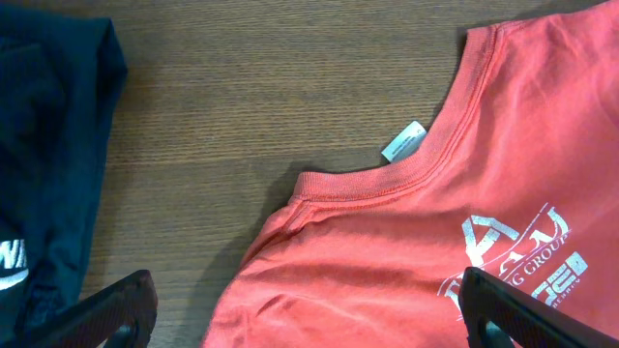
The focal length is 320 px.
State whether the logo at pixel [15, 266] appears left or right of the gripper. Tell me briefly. Left.
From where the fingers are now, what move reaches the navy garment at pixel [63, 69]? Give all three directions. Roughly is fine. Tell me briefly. It's 13 cm left, 5 cm up and 10 cm forward.
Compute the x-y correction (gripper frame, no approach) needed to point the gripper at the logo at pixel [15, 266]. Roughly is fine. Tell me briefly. You'd move 15 cm left and 4 cm down.
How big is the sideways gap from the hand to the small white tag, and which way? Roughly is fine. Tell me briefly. Best guess: 7 cm right.
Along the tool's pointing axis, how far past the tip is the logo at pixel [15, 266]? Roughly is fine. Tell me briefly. Looks like 5 cm.
